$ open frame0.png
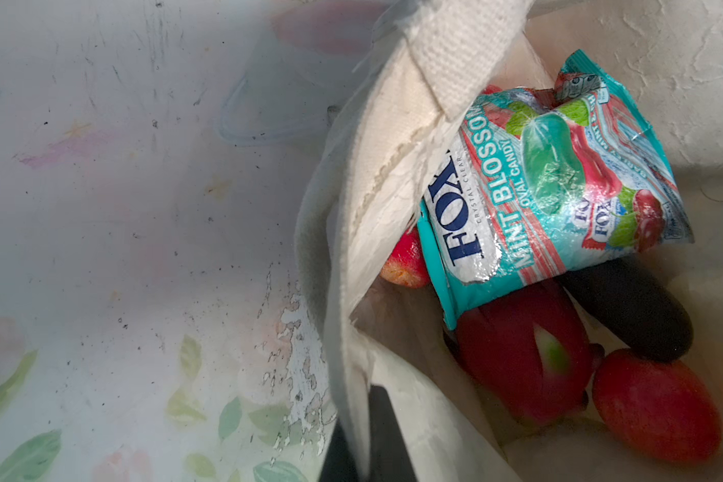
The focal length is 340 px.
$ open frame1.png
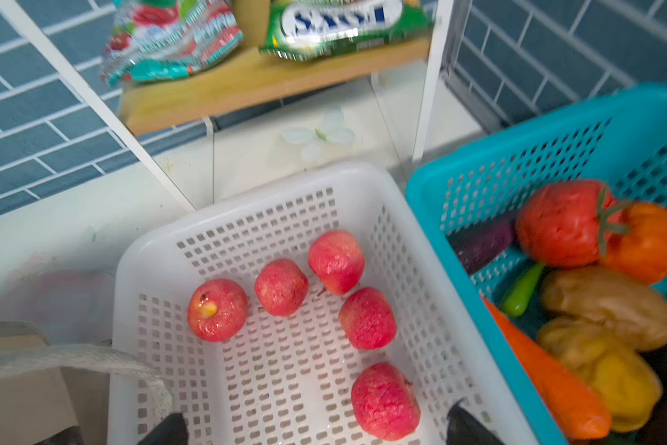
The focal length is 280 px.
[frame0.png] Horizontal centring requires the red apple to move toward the left.
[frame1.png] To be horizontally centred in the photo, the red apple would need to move right.
